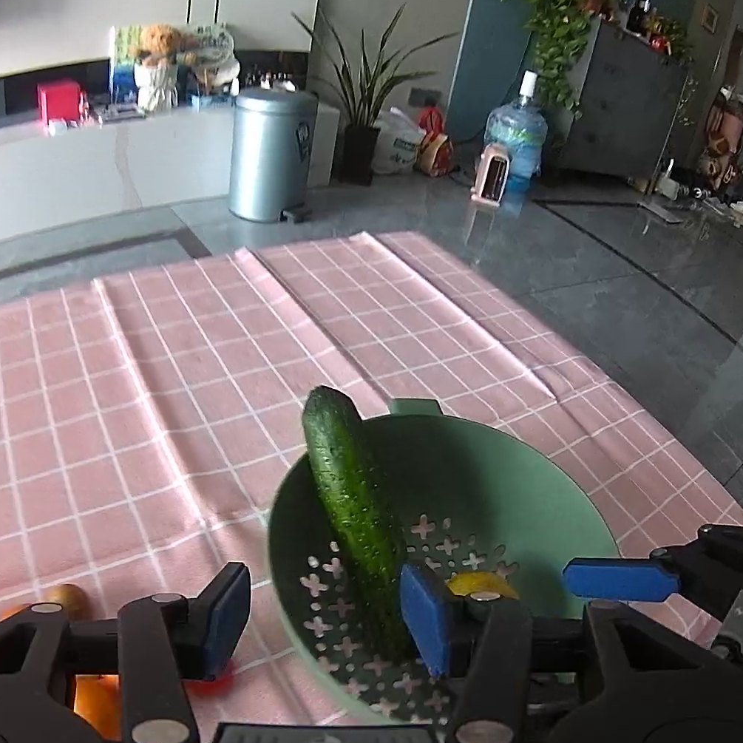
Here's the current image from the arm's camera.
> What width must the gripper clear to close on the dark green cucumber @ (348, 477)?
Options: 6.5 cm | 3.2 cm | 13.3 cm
3.2 cm
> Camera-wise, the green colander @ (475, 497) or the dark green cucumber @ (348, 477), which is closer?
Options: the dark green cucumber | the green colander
the dark green cucumber
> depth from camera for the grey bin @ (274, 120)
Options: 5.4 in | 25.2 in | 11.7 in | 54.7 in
54.7 in
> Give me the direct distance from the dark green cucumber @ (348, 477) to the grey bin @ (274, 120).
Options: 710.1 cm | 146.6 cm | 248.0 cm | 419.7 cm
146.6 cm
